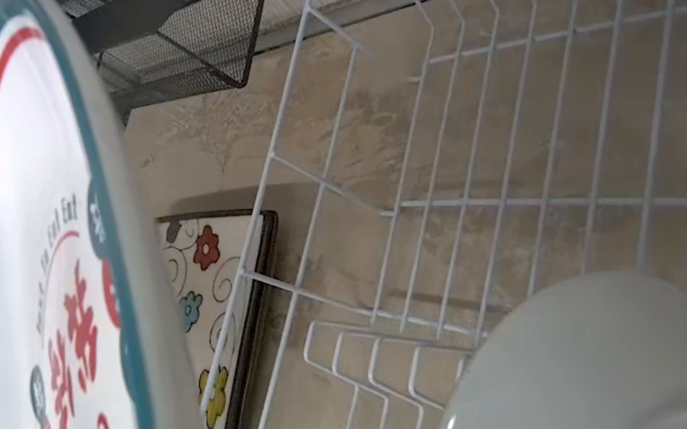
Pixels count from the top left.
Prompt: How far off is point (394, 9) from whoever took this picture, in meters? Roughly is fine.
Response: Approximately 0.57 meters.

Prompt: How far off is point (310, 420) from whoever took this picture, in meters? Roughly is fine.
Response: Approximately 0.46 meters.

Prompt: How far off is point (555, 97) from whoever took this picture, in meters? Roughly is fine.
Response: Approximately 0.44 meters.

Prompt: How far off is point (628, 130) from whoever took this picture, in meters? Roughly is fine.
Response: Approximately 0.40 meters.

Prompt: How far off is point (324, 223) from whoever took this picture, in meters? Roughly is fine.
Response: Approximately 0.52 meters.

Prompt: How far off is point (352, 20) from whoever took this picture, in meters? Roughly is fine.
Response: Approximately 0.60 meters.

